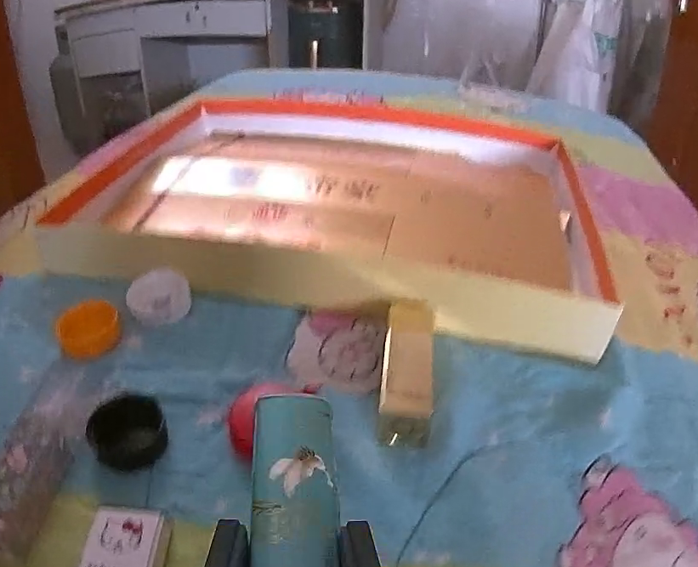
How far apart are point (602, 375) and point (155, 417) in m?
0.19

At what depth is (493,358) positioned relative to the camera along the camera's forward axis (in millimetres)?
218

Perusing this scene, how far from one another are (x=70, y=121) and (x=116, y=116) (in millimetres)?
333

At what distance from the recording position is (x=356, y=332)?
230 mm

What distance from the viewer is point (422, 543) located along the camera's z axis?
0.486 ft

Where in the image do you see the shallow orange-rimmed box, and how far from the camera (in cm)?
(307, 264), 22.8 cm

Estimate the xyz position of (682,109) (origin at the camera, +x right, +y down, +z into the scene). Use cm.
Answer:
(65.3, -38.1, 84.7)

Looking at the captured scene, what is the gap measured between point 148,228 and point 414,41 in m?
1.97

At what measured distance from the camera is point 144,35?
5.541ft

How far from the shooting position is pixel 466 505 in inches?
6.31

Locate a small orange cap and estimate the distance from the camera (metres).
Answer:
[88, 326], 0.220 metres

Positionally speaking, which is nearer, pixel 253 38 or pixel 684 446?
pixel 684 446

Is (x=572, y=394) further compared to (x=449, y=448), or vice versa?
(x=572, y=394)

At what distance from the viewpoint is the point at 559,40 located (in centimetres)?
136.8

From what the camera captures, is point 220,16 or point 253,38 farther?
point 253,38

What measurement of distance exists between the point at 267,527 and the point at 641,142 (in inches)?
24.88

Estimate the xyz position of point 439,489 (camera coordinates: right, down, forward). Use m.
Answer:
(0.031, 0.068, 0.165)

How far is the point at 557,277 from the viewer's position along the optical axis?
10.77 inches

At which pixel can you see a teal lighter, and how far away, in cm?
[292,532], 10.8 cm

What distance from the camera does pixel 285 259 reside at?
22.9cm
